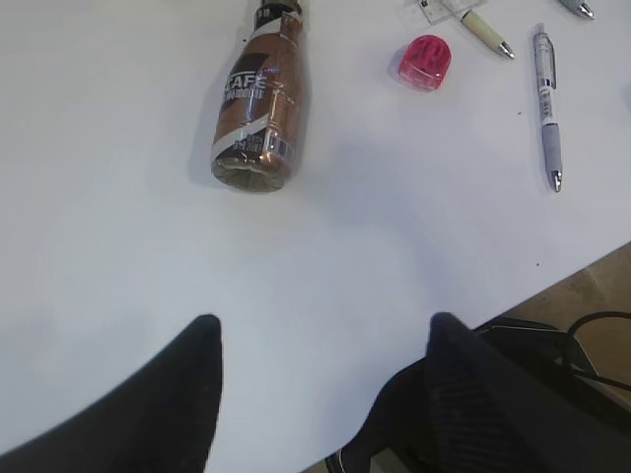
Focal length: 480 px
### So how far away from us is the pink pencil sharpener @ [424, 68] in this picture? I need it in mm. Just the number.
391

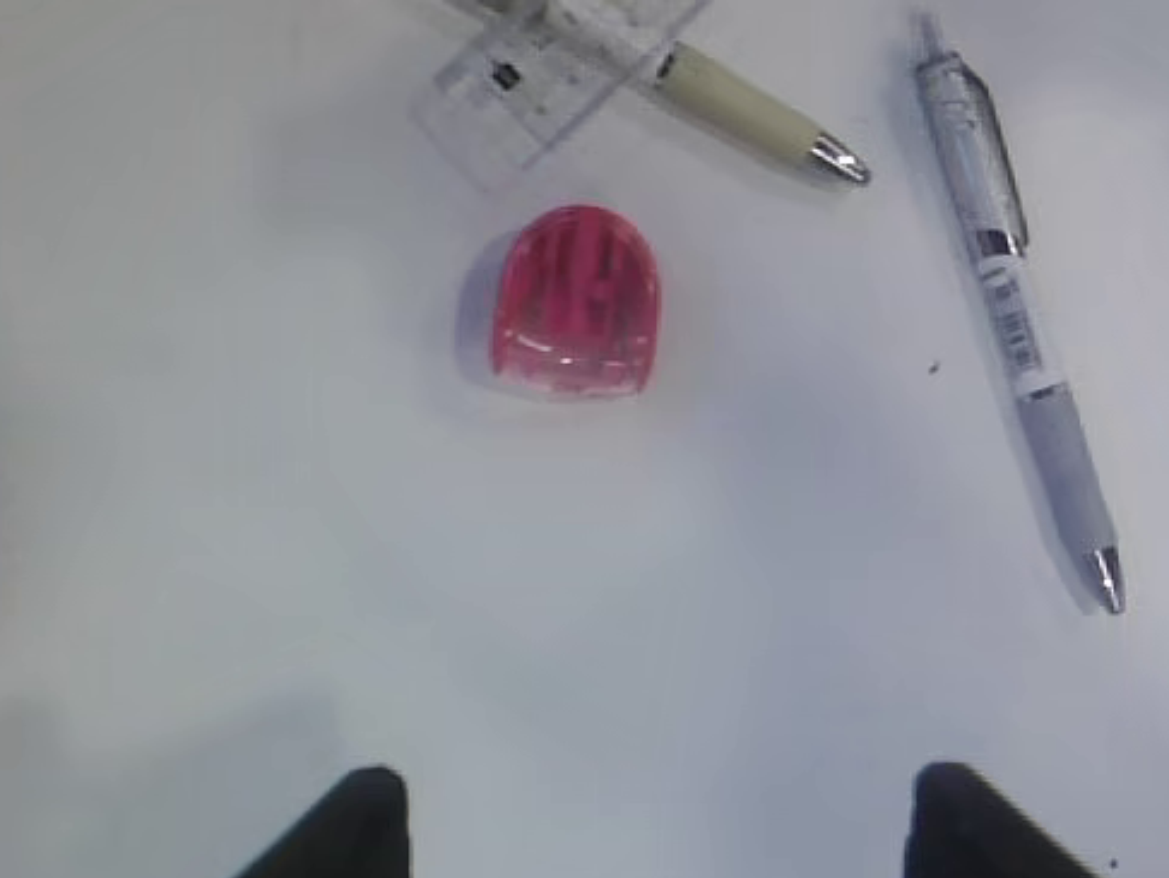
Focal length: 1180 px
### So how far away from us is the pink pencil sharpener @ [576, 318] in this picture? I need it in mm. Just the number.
260

